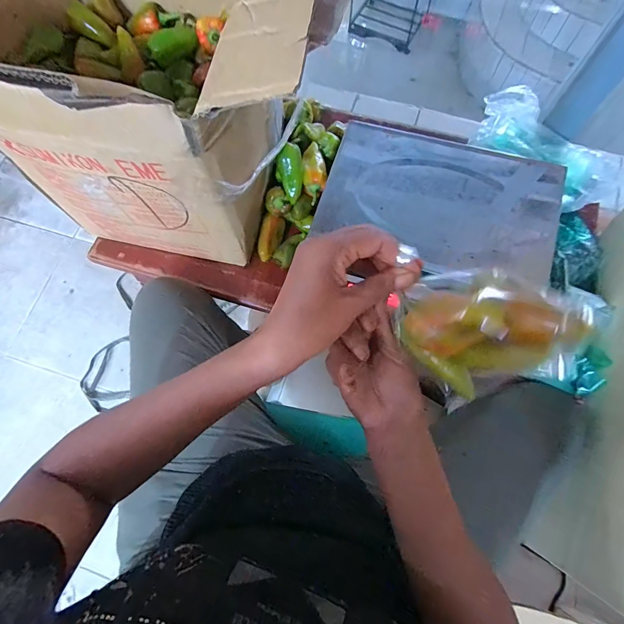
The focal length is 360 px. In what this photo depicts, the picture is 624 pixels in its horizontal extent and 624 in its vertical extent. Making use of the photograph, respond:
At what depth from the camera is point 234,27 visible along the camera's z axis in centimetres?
34.1

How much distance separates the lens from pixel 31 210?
1.167m

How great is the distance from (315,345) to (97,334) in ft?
3.342

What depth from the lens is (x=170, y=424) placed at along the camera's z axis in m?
0.286

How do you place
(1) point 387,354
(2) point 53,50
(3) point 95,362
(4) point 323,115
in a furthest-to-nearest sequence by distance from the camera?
(3) point 95,362 → (4) point 323,115 → (2) point 53,50 → (1) point 387,354

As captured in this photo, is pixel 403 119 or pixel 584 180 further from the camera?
pixel 403 119

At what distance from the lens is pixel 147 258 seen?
640 millimetres

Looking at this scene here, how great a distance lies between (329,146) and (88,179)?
0.364m

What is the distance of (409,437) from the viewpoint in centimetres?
31.0

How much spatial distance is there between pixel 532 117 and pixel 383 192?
34.3 cm

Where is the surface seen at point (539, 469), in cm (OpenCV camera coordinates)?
(28.9, 20.1, 45.4)

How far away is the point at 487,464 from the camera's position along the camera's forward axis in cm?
48.7

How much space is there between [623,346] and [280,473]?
46.7 cm

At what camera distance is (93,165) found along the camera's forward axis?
1.372 ft

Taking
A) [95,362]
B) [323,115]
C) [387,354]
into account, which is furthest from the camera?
[95,362]

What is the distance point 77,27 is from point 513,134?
68.5cm

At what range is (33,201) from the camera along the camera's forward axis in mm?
1162

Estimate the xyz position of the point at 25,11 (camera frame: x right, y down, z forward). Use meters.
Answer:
(-0.401, -0.421, 0.499)

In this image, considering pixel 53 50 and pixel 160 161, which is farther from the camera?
pixel 53 50

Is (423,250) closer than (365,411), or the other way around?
(365,411)

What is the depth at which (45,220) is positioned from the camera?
1.144 m

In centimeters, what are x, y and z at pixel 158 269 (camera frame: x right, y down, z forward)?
(-27.5, -7.6, 63.9)

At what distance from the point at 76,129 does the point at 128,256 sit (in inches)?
11.67
